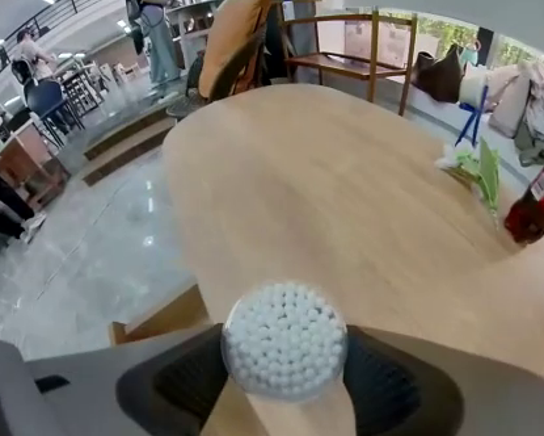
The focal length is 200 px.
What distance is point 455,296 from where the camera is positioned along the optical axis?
0.148 metres

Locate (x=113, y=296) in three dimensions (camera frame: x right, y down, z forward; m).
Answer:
(-0.712, 0.332, 0.717)

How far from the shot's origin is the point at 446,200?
22.0cm

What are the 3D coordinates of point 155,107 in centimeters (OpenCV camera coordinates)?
(-112.2, -106.5, 164.2)

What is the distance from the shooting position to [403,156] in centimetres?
28.7

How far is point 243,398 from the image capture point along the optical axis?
214 mm

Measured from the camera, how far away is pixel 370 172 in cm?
27.5

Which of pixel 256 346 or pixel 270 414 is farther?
pixel 270 414

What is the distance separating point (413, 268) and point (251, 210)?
0.688 ft

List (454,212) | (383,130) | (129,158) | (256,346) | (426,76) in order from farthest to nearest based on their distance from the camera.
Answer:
(129,158) > (426,76) > (383,130) > (454,212) > (256,346)

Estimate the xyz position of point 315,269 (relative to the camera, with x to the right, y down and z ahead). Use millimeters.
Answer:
(45, 54, 199)

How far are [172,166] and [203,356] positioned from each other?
38.6cm

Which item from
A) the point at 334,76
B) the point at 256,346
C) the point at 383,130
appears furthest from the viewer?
the point at 334,76

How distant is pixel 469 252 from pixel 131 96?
292.9cm

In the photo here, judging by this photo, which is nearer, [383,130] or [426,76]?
[383,130]

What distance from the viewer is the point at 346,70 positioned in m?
0.675

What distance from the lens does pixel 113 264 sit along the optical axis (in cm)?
82.3

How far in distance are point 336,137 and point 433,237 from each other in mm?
244

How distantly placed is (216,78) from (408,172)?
0.680m

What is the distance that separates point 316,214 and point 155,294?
76.1cm

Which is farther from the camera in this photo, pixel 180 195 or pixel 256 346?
pixel 180 195

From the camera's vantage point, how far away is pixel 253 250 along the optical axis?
22.6cm

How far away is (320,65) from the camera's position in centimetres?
79.3
